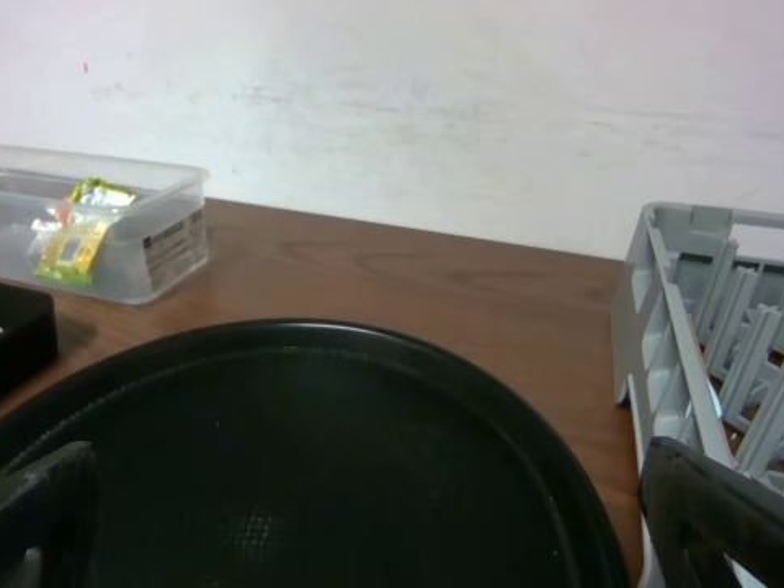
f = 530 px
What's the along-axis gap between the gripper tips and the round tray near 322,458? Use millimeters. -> Along where the gripper points, the separation between its tips and the round tray near 322,458 is 182 mm.
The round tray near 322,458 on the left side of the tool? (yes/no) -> yes
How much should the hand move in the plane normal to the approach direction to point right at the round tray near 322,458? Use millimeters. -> The in-plane displacement from the gripper axis to the round tray near 322,458 amounts to 31 mm left and 158 mm down.
